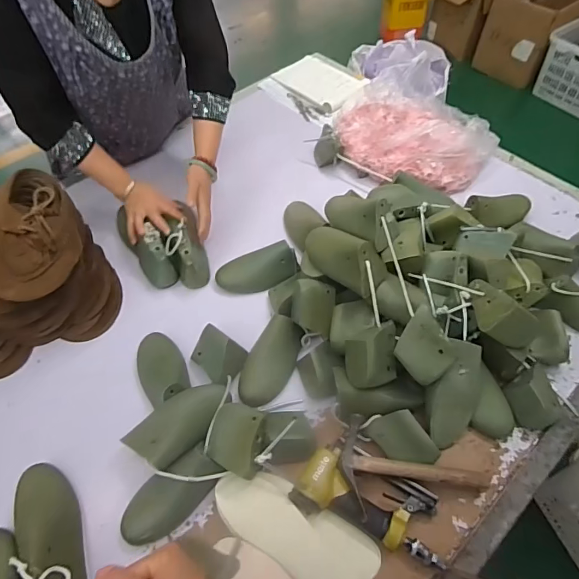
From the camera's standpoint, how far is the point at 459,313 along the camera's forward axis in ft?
2.408

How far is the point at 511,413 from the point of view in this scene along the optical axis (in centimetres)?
72.8

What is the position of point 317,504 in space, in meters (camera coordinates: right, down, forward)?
(0.041, 0.318, 0.630)

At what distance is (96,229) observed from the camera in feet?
3.338

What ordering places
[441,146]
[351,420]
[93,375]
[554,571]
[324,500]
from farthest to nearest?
[554,571]
[441,146]
[93,375]
[351,420]
[324,500]

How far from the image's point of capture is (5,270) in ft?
2.287

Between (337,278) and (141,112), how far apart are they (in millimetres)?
589

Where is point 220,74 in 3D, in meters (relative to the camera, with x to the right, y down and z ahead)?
(-0.144, -0.448, 0.915)

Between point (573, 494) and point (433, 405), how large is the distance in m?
0.602

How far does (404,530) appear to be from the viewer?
61.4cm

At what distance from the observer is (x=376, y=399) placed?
0.712 meters

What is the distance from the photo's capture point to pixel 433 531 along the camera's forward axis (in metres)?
0.642

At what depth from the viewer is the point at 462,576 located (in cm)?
59.7

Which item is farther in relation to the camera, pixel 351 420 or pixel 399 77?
pixel 399 77

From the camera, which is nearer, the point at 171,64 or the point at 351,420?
the point at 351,420

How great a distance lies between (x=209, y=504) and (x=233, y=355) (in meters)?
0.241

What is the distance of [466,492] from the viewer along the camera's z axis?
67.1cm

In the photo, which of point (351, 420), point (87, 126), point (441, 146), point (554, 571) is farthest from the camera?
point (554, 571)

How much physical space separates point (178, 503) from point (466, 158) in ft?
3.109

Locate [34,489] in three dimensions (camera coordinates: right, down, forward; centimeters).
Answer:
(-37.8, 29.7, 62.5)

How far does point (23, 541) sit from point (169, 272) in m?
0.500

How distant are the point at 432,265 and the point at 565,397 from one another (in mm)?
329

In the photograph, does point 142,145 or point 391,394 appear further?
point 142,145
